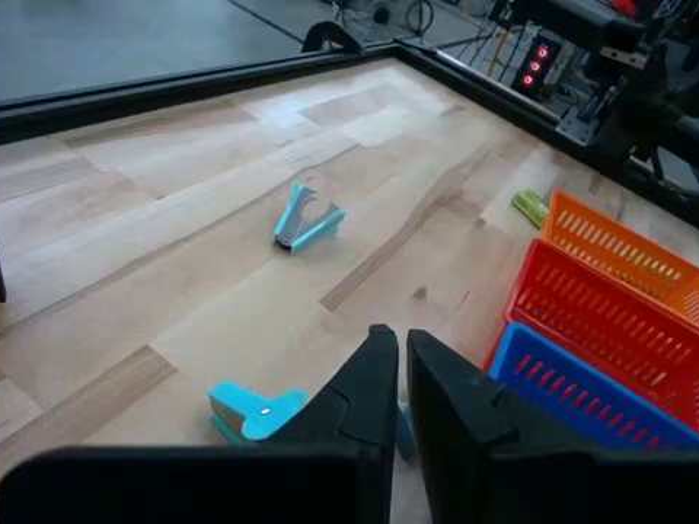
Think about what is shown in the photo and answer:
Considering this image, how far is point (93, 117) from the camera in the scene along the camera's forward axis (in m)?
0.40

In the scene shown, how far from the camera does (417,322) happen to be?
1.092 feet

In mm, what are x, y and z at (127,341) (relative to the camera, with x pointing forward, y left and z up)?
(261, 122, -44)

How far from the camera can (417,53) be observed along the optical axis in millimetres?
833

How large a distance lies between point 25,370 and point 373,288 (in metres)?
0.21

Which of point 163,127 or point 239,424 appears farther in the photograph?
point 163,127

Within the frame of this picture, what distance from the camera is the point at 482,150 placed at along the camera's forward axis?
0.61 metres

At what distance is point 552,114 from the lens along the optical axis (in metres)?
0.78

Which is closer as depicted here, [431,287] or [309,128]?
[431,287]

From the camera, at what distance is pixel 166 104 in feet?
1.50

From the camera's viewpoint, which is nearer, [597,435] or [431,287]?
[597,435]

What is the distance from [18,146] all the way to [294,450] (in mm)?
409

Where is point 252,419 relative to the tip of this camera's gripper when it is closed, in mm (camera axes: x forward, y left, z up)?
(100, 55, -50)

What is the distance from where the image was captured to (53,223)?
30.5 centimetres

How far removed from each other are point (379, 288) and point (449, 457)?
10.74 inches

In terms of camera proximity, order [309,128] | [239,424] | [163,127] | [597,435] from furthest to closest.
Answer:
[309,128]
[163,127]
[597,435]
[239,424]

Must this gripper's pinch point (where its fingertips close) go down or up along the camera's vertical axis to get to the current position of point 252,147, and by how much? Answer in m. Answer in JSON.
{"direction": "up", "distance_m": 0.127}

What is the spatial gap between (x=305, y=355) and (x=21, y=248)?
0.598ft

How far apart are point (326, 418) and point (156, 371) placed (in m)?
0.22

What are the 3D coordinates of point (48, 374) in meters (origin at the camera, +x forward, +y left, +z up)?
(0.236, 0.150, -0.056)

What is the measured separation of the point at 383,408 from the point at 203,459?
0.04 metres

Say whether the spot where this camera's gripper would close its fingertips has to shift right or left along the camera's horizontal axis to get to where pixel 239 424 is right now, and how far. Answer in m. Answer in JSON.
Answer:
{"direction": "left", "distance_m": 0.063}

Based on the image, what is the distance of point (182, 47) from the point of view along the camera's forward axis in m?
2.56

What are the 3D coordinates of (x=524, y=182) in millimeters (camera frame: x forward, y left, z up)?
(580, -218, 98)

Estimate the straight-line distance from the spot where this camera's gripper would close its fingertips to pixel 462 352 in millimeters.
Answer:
229

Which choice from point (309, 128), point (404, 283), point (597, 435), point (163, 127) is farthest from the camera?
point (309, 128)

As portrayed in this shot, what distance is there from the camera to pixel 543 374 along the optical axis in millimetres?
267
